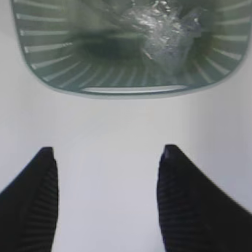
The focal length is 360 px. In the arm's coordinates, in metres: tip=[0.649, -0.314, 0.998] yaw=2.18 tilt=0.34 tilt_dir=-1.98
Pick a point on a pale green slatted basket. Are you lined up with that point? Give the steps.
Pale green slatted basket: at (23, 29)
Spot straight below the gripper: (133, 96)
Error right in the picture ≈ -0.076 m
Error up in the picture ≈ 0.042 m
Picture right, in the arm's axes = (cos(yaw), sin(yaw)) = (cos(2.18), sin(2.18)) = (-0.572, 0.820)
Picture up, in the arm's axes = (-sin(yaw), cos(yaw)) = (-0.820, -0.572)
Move = error right × picture right + error up × picture up = -0.076 × (-0.572, 0.820) + 0.042 × (-0.820, -0.572) = (0.009, -0.086) m
New position = tip + move = (0.649, -0.314) + (0.009, -0.086) = (0.658, -0.400) m
Length of the move = √(0.009² + (-0.086)²) = 0.086 m
Lined up (within 0.02 m)? 0.086 ≥ 0.02, so no
